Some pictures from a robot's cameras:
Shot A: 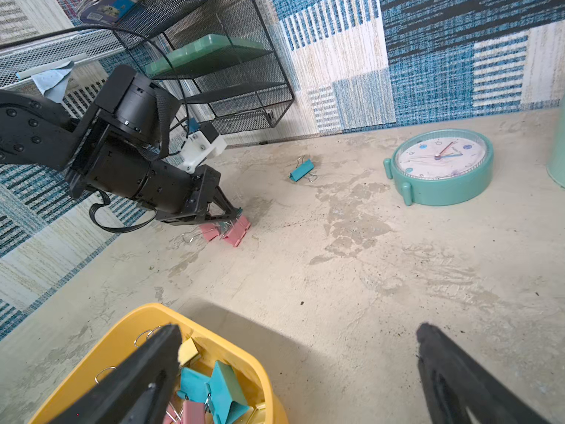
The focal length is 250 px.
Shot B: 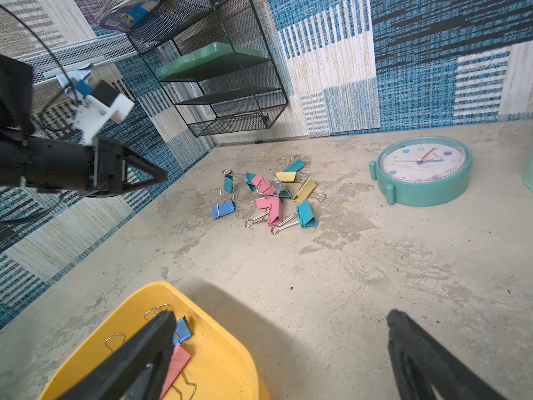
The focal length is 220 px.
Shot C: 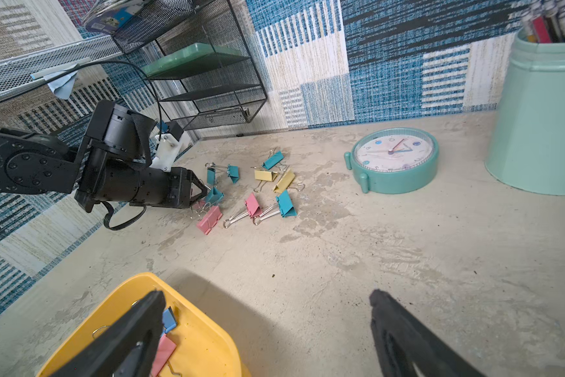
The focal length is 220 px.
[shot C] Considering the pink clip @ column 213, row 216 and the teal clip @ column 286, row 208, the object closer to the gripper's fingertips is the teal clip.
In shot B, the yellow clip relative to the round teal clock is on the left.
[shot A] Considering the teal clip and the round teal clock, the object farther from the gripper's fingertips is the round teal clock.
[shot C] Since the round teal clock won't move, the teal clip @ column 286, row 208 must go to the right in the image to meet it.
